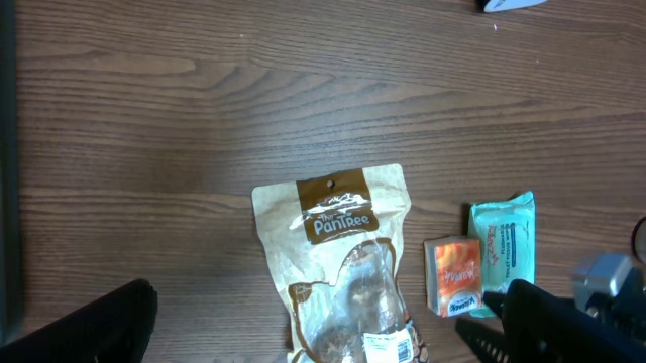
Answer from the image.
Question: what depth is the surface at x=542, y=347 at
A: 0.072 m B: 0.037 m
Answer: A

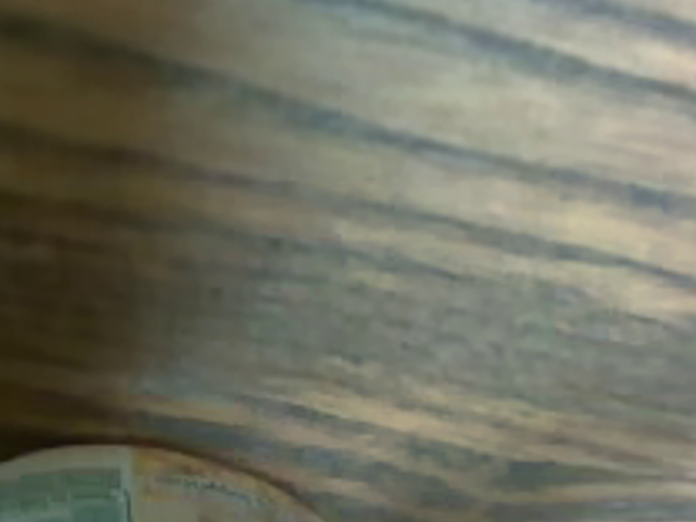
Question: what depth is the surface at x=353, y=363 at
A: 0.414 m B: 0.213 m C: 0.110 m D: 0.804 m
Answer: C

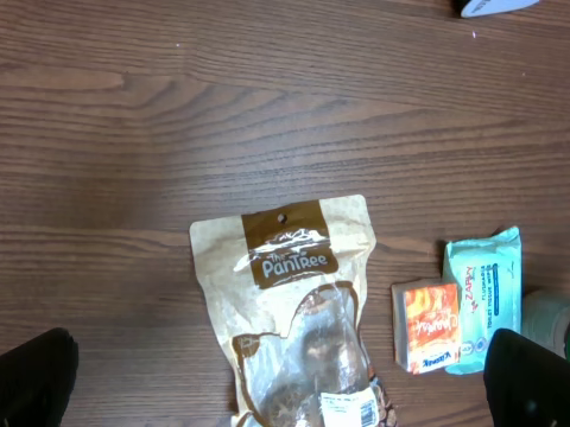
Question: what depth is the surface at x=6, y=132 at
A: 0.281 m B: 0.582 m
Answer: A

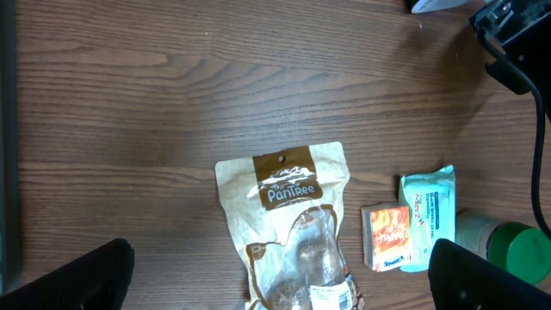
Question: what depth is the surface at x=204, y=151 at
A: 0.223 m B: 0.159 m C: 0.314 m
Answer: C

